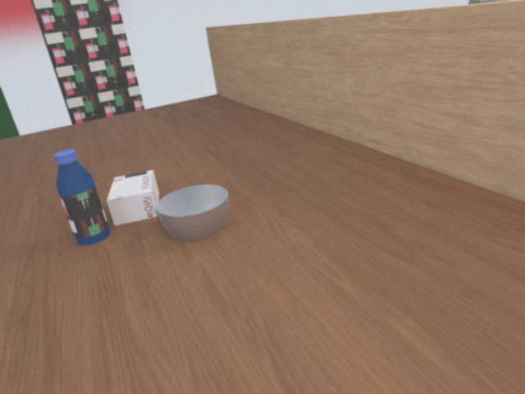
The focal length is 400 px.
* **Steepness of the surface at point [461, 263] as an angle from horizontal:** 0 degrees
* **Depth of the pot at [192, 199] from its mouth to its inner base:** 44 mm
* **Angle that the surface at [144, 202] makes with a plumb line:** 0 degrees
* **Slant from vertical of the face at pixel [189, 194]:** 5 degrees
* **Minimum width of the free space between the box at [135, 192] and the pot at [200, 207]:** 42 mm
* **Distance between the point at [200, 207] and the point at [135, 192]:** 114 mm
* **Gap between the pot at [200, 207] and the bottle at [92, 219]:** 96 mm
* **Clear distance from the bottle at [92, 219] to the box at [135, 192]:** 13 mm
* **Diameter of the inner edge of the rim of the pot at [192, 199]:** 110 mm
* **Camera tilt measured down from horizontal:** 25 degrees
